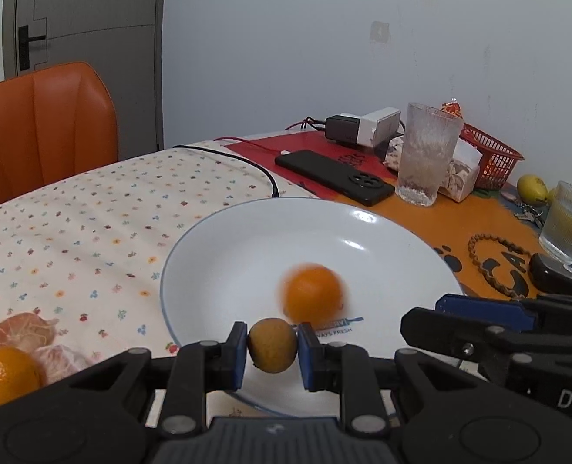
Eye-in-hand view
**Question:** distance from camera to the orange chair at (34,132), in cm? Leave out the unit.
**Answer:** 64.5

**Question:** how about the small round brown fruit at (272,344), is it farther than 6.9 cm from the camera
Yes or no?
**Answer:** yes

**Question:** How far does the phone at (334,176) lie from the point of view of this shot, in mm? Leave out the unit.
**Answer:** 420

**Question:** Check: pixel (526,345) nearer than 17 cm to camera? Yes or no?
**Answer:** yes

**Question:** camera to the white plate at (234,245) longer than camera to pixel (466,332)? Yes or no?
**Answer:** yes

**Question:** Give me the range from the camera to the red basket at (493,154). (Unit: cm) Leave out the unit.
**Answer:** 45.1

